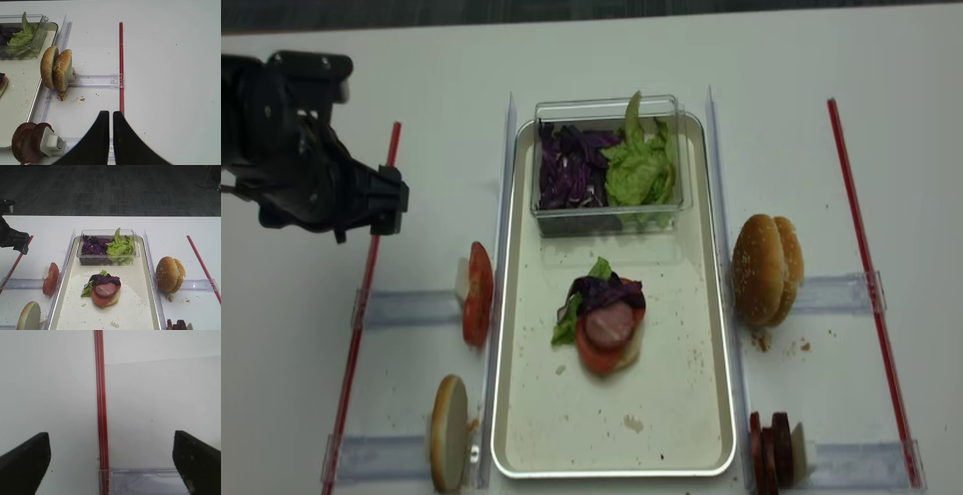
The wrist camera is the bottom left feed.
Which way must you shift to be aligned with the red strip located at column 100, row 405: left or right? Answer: left
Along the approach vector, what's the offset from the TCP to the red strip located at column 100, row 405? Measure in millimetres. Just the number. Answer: 86
